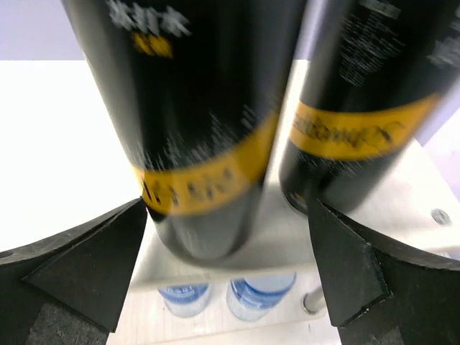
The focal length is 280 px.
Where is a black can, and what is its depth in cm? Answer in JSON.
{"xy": [385, 64], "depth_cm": 9.1}
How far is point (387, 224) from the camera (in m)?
0.179
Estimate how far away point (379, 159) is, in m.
0.128
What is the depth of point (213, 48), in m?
0.058
